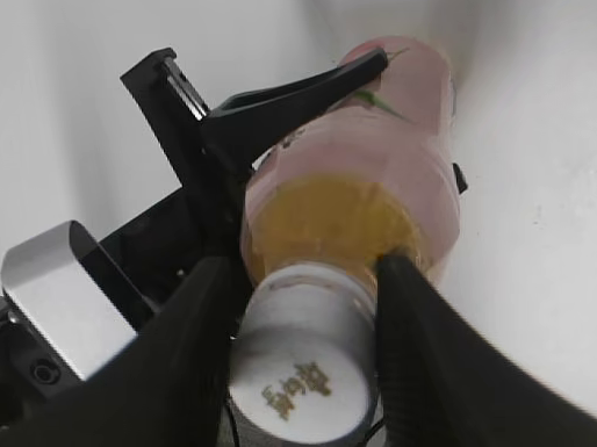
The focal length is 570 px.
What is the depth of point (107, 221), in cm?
49.9
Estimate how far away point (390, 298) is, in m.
0.099
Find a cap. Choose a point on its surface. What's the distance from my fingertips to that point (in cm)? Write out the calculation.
Where the fingertips would meet: pixel (306, 299), depth ≈ 12.1 cm
Cap: pixel (302, 381), depth ≈ 10.6 cm
Ahead = object depth - fingertip depth = 10.6 - 12.1 = -1.5 cm
Right of the fingertips ≈ 0.0 cm
Down from the fingertips ≈ 1.2 cm
Straight-line distance = sqrt(ahead^2 + right^2 + down^2) = sqrt((-1.5)^2 + 0.0^2 + 1.2^2) = 1.9 cm
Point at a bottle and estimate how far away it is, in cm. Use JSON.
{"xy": [310, 333], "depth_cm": 10.3}
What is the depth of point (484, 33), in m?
0.296
